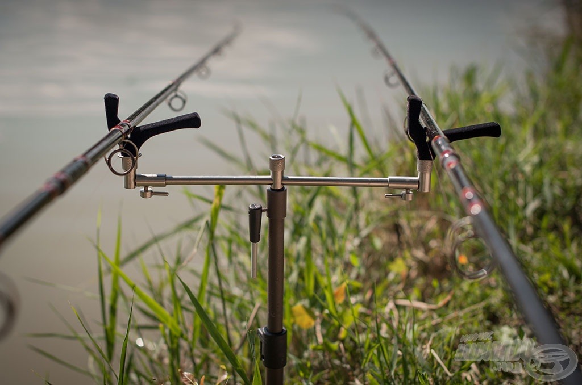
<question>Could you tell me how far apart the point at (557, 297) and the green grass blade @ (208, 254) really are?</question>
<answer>Roughly 432 mm</answer>
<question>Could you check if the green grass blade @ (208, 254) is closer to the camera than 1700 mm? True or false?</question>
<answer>True</answer>
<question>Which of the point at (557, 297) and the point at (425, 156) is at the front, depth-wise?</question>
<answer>The point at (425, 156)</answer>
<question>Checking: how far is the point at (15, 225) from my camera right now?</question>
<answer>Roughly 493 mm</answer>
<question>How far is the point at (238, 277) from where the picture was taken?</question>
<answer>Roughly 1152 mm</answer>
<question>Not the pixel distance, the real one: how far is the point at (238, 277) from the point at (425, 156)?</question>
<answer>Roughly 510 mm</answer>
